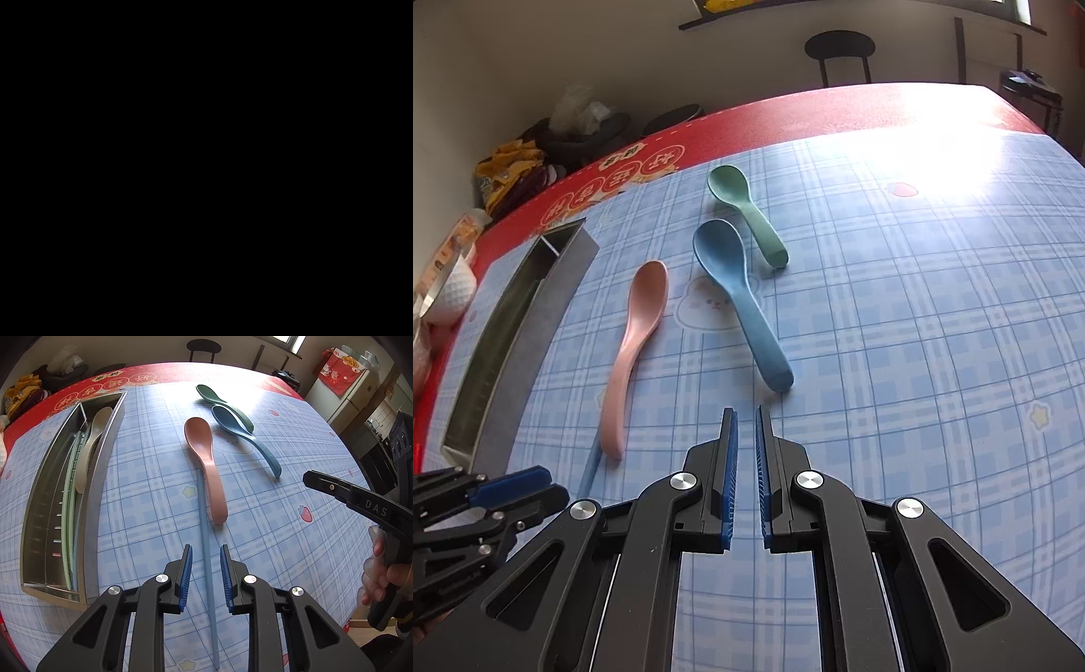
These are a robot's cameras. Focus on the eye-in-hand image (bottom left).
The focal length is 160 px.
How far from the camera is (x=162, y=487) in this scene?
170 millimetres

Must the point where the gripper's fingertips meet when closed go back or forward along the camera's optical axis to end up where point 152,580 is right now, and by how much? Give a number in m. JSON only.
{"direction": "back", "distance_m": 0.058}

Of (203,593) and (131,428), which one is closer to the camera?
(203,593)

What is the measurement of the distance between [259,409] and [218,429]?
5.89 inches

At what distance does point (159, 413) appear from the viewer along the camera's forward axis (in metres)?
0.222

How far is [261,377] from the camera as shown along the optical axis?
43.1 cm

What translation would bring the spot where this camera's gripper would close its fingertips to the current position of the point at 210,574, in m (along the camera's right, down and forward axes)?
(0.005, 0.029, 0.013)

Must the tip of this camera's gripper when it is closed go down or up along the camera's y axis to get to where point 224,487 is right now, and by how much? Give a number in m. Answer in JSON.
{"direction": "up", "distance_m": 0.059}

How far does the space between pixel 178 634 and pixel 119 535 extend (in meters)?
0.113

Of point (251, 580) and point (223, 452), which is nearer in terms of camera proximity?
point (251, 580)

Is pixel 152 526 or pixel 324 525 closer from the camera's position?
pixel 152 526

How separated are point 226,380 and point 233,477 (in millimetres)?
350

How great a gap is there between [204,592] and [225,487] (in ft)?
0.386

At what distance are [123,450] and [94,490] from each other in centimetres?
8.1

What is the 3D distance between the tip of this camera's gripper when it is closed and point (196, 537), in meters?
0.027

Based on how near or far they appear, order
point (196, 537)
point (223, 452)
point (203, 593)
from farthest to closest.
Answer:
1. point (223, 452)
2. point (196, 537)
3. point (203, 593)

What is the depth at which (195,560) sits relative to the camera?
0.482 feet

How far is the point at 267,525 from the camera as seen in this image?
0.581 feet

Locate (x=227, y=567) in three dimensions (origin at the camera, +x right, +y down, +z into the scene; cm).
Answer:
(1.3, 3.5, 8.8)

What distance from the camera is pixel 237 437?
0.229 meters

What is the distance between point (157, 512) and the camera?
158 mm

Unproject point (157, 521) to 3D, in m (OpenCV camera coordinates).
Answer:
(-0.048, 0.014, 0.155)

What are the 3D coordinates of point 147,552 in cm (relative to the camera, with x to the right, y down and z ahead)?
(-5.5, 4.3, 14.1)

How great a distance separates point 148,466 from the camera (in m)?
0.177

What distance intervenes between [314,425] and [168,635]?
56.4cm

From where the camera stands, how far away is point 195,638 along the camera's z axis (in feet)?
0.376

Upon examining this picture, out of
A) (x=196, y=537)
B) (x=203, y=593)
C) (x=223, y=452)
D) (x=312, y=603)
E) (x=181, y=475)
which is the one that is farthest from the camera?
(x=223, y=452)
